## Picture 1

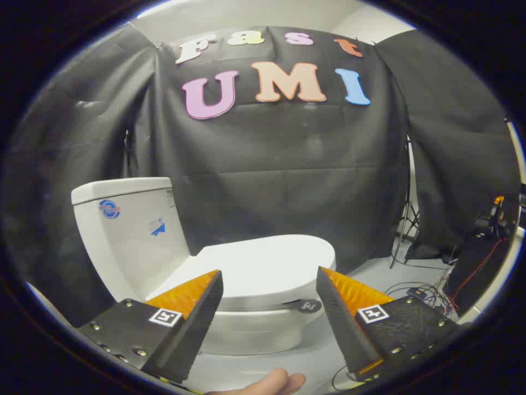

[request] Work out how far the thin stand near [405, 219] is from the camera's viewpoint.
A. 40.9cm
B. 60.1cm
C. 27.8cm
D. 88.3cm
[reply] D
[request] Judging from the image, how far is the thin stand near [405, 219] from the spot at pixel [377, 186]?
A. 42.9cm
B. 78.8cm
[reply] A
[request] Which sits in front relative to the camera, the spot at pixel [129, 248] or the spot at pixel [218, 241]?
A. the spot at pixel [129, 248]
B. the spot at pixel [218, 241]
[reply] A
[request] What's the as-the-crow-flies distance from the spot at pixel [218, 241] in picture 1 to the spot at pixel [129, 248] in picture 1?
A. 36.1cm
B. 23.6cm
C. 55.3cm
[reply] C
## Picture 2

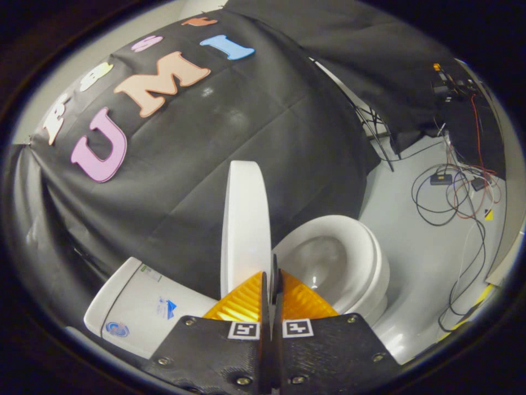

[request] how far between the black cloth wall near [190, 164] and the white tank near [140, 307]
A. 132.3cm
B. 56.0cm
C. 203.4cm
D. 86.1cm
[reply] B
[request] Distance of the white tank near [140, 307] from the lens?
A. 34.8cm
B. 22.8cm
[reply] B
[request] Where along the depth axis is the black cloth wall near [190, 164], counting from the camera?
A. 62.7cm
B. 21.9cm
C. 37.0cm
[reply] A
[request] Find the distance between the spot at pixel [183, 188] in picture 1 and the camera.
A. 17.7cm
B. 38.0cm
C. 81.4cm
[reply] C
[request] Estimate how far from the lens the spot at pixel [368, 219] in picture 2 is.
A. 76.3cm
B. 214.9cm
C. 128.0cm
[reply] A
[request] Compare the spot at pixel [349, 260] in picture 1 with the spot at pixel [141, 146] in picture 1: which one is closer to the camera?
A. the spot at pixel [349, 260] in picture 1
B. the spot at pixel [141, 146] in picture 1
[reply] B
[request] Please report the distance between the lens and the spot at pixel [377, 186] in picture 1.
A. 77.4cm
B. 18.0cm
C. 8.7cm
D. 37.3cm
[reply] A
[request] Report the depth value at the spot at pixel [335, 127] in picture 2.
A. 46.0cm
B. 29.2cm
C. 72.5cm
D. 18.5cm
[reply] C
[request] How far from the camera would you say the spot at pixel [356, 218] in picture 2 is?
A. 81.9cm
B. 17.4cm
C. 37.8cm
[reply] A
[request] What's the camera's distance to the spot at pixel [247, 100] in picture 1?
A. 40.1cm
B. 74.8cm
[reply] B
